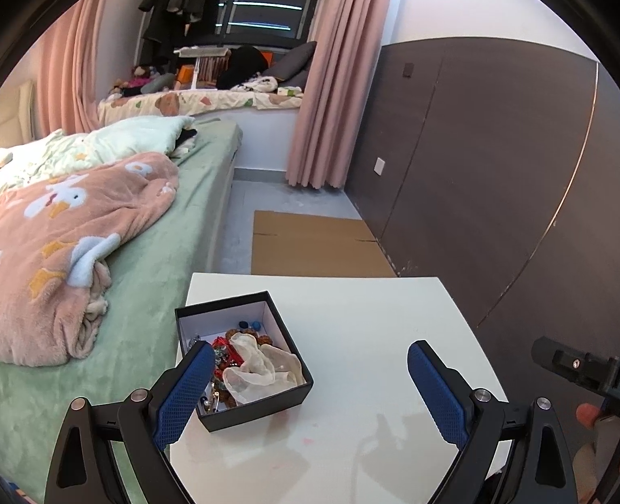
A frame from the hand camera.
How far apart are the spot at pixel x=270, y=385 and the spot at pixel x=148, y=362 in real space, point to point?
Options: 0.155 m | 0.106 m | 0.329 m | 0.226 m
0.155 m
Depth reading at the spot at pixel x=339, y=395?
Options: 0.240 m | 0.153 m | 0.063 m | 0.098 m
0.240 m
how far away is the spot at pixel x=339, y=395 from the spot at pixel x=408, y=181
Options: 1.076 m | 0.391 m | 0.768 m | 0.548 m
1.076 m
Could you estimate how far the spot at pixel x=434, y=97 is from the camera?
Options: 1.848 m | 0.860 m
0.860 m
